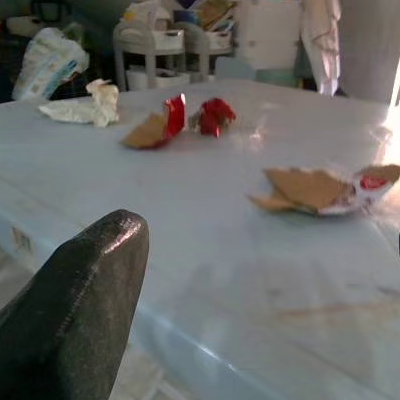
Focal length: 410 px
For this image, determine the depth of the crumpled red wrapper seen at 213,114.
A: 12.4 inches B: 23.0 inches C: 6.7 inches
B
For this image, determine the depth of the point at 13,185.
A: 7.4 inches B: 15.9 inches
B
For this image, determine the depth of the point at 295,184.
A: 103.6 inches B: 15.4 inches C: 54.9 inches D: 29.1 inches
B
For this image, determine the depth of the point at 352,356.
A: 4.1 inches B: 8.3 inches
B
For this image, determine the depth of the point at 246,343.
A: 8.7 inches B: 28.9 inches C: 15.9 inches
A
For this image, determine the depth of the point at 91,318.
A: 8.7 inches B: 4.9 inches C: 15.5 inches D: 2.7 inches
D
I wonder if the point at 361,398 is further away from the camera than the point at 120,180.
A: No B: Yes
A
